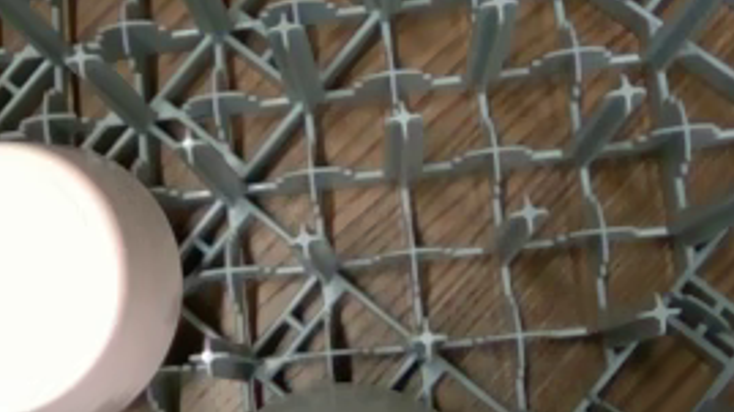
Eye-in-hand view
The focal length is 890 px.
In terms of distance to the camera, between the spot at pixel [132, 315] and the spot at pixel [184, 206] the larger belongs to the spot at pixel [184, 206].
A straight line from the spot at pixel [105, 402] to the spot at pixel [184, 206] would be 10.2 centimeters long.
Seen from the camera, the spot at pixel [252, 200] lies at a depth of 38.3 centimeters.
